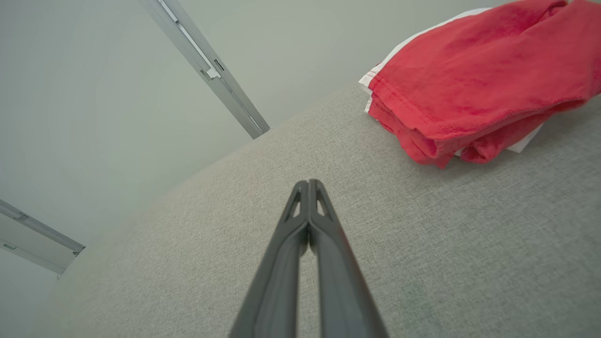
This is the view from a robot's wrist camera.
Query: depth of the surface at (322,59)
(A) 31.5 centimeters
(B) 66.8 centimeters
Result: B
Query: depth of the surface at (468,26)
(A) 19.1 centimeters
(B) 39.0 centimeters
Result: A
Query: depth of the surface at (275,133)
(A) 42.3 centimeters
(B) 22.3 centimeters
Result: A
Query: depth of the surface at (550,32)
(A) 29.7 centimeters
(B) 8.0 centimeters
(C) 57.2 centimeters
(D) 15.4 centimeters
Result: D
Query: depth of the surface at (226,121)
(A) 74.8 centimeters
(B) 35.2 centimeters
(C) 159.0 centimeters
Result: A
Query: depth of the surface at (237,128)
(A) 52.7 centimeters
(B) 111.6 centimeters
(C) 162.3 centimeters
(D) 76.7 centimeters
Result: D
